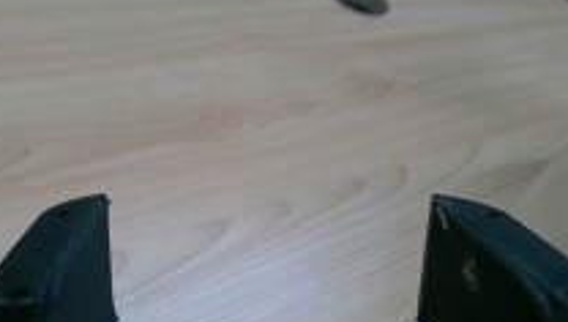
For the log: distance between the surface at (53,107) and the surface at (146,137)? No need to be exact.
5 centimeters
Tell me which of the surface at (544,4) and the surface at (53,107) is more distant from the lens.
the surface at (544,4)
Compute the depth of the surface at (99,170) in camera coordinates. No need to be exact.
25 centimeters
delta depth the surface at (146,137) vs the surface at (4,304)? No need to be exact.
22 centimeters
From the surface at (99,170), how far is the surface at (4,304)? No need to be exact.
20 centimeters
